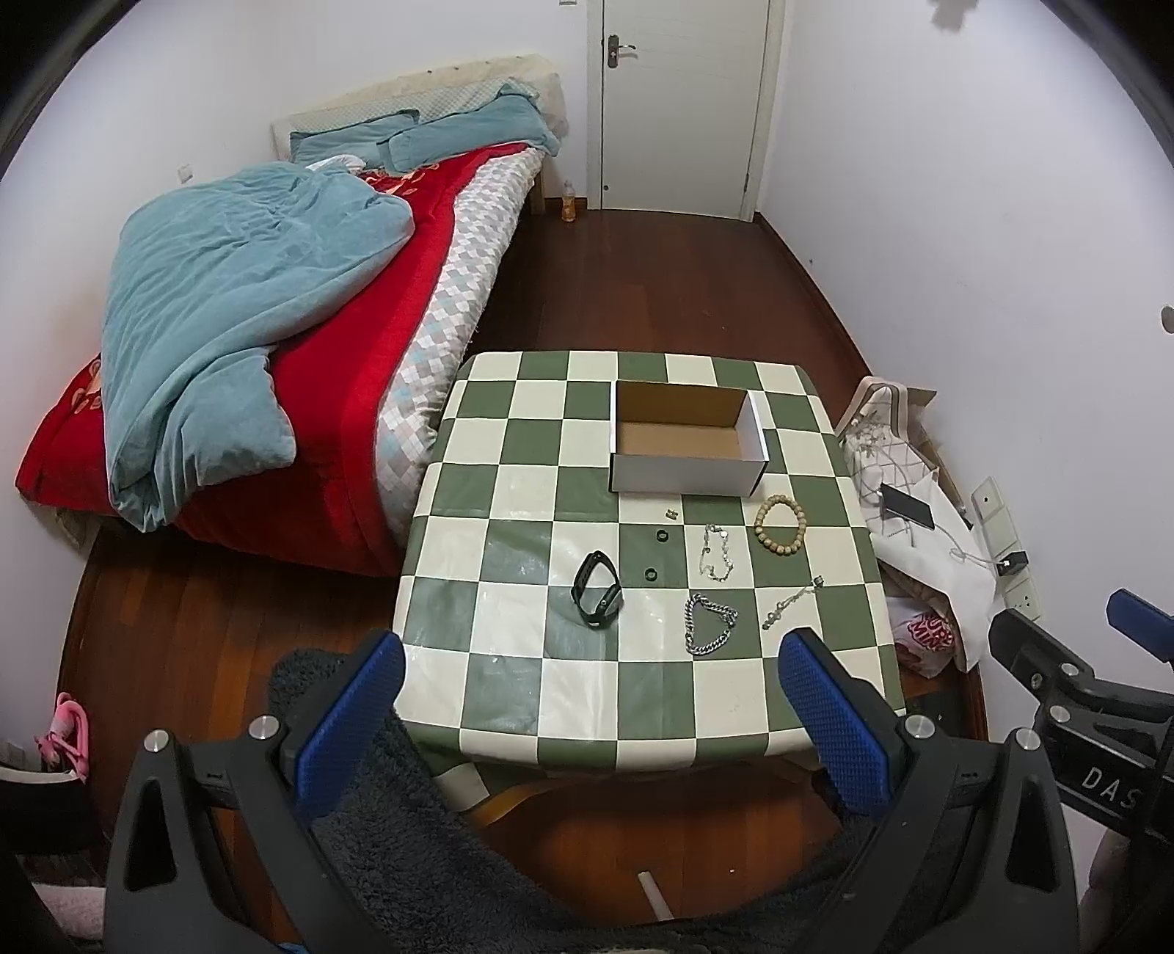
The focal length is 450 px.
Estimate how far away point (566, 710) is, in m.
0.402
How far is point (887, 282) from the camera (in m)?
1.086
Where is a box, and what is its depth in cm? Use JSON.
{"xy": [679, 439], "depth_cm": 59.3}
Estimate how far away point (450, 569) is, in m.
0.486
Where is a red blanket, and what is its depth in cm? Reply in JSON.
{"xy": [315, 511], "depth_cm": 62.7}
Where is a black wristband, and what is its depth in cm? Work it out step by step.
Pixel: (609, 604)
Opposite edges: (582, 564), (612, 618)
Size in the image = sqrt((612 - 582)**2 + (618 - 564)**2) = 62 px
Physical size ~ 6.6 cm
Depth = focal length * physical size / size in the image = 450 * 6.6 / 62 = 47.9 cm
